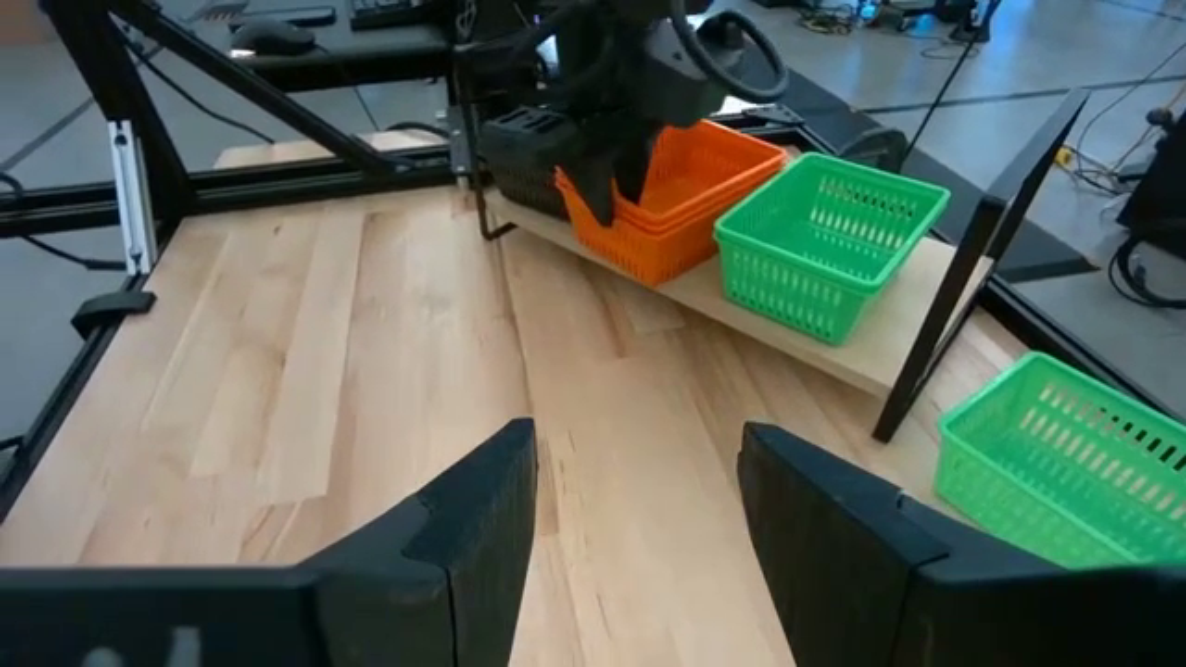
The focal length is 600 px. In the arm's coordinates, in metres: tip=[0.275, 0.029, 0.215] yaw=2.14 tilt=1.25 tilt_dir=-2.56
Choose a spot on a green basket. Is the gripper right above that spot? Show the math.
Green basket: at (825, 241)
Where the gripper would land: below the picture
Offset right in the picture ~ 0.180 m
Offset up in the picture ~ 0.366 m
Picture right, in the arm's axes = (cos(yaw), sin(yaw)) = (cos(2.14), sin(2.14)) = (-0.539, 0.842)
Picture up, in the arm's axes = (-sin(yaw), cos(yaw)) = (-0.842, -0.539)
Move = offset right * picture right + offset up * picture up = 0.180 * (-0.539, 0.842) + 0.366 * (-0.842, -0.539) = (-0.405, -0.046) m
New position = tip + move = (0.275, 0.029) + (-0.405, -0.046) = (-0.130, -0.017) m
Length of the move = sqrt((-0.405)**2 + (-0.046)**2) = 0.408 m
Lined up (within 0.02 m)? 0.408 >= 0.02, so no
